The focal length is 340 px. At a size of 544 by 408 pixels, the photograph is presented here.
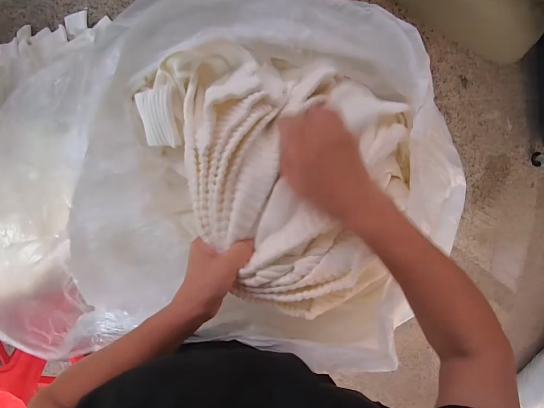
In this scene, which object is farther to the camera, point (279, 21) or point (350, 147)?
point (279, 21)

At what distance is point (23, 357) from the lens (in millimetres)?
700

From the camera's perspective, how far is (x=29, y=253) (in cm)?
35.4

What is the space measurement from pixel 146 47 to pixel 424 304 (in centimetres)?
46.1

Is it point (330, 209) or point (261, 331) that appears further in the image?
point (261, 331)

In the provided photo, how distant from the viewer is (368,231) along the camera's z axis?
296 millimetres

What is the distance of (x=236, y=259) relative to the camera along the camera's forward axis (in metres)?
0.348

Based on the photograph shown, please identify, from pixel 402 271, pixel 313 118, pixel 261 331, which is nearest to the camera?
pixel 402 271

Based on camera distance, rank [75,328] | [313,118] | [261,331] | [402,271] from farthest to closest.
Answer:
[261,331]
[75,328]
[313,118]
[402,271]

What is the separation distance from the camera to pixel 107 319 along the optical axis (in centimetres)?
40.1

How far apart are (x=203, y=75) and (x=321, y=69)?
0.150m

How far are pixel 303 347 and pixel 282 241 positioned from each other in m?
0.202

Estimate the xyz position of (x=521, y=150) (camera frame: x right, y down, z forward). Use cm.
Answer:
(104.5, -23.8, 111.5)

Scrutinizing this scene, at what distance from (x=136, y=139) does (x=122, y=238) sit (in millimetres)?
140

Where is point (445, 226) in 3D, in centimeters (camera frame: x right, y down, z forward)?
(27.8, 3.3, 48.7)

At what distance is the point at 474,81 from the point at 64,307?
1331mm

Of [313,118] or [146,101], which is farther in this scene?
[146,101]

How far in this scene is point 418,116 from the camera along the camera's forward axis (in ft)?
1.302

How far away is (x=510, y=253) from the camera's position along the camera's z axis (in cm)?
127.2

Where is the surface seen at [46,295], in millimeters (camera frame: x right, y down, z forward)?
(-318, 126, 387)

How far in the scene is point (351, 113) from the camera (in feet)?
1.235

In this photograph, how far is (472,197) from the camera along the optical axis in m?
1.192

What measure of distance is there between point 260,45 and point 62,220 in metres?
0.339
